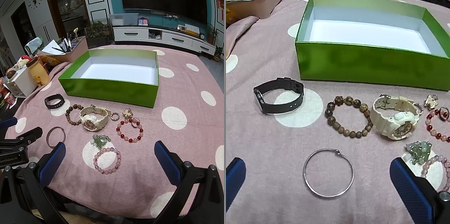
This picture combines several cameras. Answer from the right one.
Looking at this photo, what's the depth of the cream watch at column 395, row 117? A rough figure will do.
The depth is 205 mm.
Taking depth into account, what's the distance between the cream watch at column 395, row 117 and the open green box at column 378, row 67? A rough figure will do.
85 mm or so.
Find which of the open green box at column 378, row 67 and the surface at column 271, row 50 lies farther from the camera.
The surface at column 271, row 50 is the farther one.
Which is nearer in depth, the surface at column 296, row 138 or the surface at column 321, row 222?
The surface at column 321, row 222 is nearer the lens.
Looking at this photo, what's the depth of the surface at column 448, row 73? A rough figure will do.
Depth: 251 mm.
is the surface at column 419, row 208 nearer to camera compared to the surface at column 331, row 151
Yep
